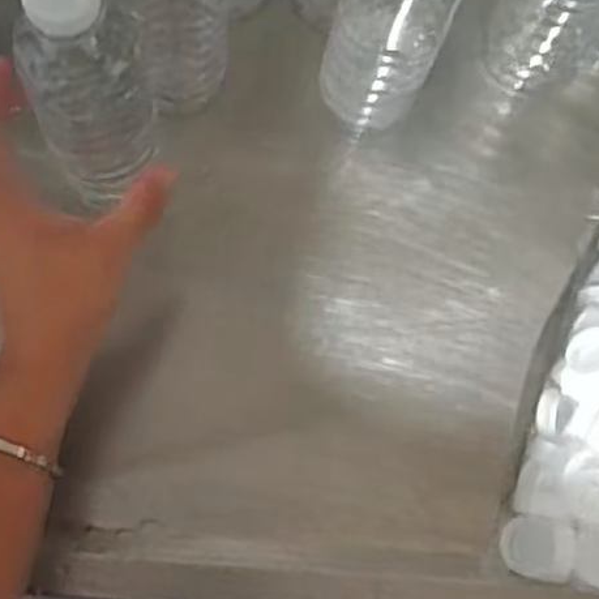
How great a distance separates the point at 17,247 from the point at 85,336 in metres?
0.06

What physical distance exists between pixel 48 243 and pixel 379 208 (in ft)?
0.75

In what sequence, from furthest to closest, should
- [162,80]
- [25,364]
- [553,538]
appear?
[162,80] → [553,538] → [25,364]

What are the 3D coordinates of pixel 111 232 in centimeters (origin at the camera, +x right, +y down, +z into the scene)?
(-9.1, -3.2, 41.2)

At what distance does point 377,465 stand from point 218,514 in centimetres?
9.4

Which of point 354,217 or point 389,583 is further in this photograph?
point 354,217

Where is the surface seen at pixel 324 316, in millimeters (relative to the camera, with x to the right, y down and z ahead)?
(14, 10, 524)

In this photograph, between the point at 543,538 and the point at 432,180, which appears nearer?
the point at 543,538

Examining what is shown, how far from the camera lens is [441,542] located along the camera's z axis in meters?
0.49

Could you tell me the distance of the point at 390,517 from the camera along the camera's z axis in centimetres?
49.5

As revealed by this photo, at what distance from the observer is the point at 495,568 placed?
49.1 centimetres

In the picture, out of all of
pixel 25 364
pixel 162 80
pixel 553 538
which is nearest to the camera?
pixel 25 364

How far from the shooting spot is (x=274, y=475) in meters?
0.50

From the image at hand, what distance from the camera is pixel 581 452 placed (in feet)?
1.56

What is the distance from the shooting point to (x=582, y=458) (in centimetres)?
47.4

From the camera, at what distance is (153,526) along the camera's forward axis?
477mm

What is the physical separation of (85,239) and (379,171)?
217 millimetres

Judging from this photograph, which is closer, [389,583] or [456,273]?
[389,583]

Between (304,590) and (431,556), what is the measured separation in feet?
0.24

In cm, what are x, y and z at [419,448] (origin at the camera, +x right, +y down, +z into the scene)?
(6.7, 8.4, 50.4)

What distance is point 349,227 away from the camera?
556mm

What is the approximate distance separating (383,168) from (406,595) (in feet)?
0.83

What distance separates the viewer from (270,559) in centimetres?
48.3
